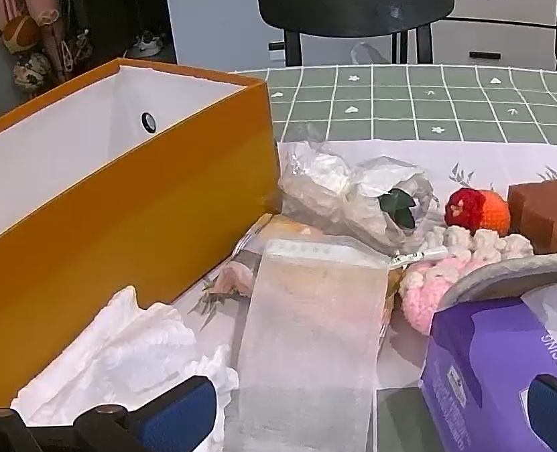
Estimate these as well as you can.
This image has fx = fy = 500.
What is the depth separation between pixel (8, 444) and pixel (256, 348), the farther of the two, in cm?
19 centimetres
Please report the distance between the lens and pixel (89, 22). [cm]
266 centimetres
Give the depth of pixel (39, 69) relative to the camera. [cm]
245 centimetres
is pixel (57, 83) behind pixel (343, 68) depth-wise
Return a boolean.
true
